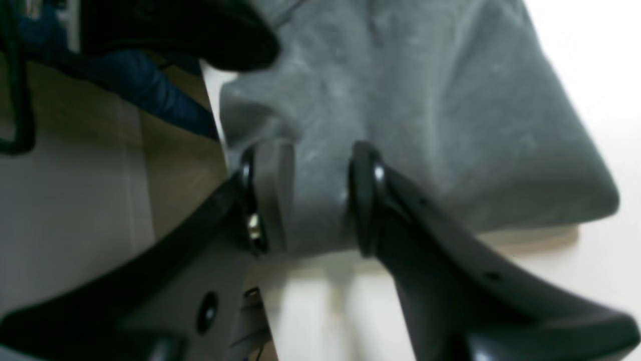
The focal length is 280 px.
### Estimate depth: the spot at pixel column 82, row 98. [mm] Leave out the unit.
1202

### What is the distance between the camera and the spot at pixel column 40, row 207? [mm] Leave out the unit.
980

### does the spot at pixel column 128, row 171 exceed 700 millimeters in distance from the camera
yes

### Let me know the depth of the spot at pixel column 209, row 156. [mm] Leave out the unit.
1249

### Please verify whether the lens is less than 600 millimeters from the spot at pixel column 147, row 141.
no

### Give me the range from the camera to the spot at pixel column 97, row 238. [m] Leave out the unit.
1.115

